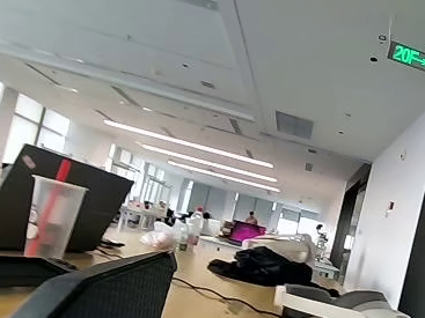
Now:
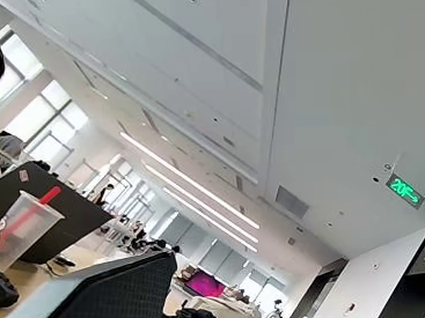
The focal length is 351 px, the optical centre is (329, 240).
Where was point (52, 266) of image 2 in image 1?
[104, 250]
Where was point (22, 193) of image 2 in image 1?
[36, 177]
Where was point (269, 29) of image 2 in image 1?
out of view
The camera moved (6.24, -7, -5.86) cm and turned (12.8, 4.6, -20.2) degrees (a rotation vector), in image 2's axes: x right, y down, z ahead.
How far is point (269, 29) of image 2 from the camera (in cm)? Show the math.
Same point in image 1: out of view, so can't triangulate
Depth by eye ≈ 226.0 cm
